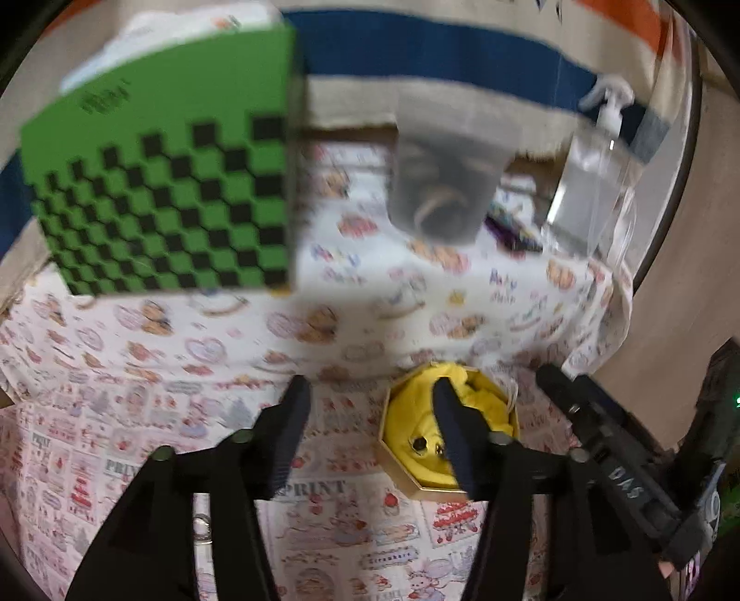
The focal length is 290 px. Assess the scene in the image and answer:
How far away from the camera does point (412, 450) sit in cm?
20.3

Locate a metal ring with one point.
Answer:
(202,527)

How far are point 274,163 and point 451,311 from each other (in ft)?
0.58

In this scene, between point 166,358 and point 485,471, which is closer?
point 485,471

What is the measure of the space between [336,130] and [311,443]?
0.906 ft

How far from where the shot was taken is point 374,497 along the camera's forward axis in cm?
19.1

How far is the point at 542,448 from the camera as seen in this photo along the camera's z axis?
230 millimetres

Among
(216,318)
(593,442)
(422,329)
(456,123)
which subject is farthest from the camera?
(422,329)

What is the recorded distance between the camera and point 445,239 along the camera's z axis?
0.667 ft

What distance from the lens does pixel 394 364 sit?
264 mm

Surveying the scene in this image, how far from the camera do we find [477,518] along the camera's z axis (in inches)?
6.97

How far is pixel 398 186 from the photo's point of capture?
0.20 metres

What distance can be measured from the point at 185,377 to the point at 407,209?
257 mm

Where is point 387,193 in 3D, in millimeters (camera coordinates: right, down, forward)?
(18, -109, 254)

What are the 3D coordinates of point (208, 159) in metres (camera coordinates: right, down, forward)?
(-0.068, -0.063, 0.094)

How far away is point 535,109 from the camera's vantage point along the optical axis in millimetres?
172

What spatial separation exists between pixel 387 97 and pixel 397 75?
0.02m

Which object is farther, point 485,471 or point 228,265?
point 228,265
